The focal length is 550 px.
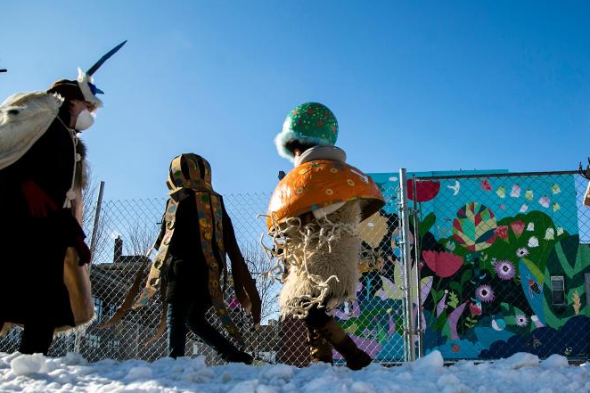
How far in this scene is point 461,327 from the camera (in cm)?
564

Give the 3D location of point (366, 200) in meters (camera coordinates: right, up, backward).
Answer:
(0.45, -0.02, -3.45)

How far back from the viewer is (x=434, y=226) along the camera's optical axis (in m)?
5.75

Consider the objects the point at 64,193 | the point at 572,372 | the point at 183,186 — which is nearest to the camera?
the point at 572,372

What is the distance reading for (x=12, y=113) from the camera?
2995mm

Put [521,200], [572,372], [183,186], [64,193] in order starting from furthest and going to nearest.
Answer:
[521,200] > [183,186] > [64,193] > [572,372]

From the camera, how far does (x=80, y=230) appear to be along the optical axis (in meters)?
3.15

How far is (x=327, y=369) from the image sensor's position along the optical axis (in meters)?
2.47

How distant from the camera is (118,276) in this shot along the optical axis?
7.48 metres

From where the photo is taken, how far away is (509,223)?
5681mm

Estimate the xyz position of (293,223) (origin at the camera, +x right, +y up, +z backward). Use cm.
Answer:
(-1, -16, -335)

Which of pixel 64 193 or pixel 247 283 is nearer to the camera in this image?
pixel 64 193

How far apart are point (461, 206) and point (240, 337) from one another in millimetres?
3065

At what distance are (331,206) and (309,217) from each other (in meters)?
0.16

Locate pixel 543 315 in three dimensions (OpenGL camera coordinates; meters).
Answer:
(2.61, -1.24, -5.65)

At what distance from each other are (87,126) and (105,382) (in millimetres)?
1800

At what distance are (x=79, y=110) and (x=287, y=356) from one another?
3926 millimetres

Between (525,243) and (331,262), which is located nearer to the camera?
(331,262)

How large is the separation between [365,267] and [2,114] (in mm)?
2283

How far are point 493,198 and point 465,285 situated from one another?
95cm

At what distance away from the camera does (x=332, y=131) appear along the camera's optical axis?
3.73 metres

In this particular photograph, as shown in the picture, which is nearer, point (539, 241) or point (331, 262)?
point (331, 262)

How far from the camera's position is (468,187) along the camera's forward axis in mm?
5596
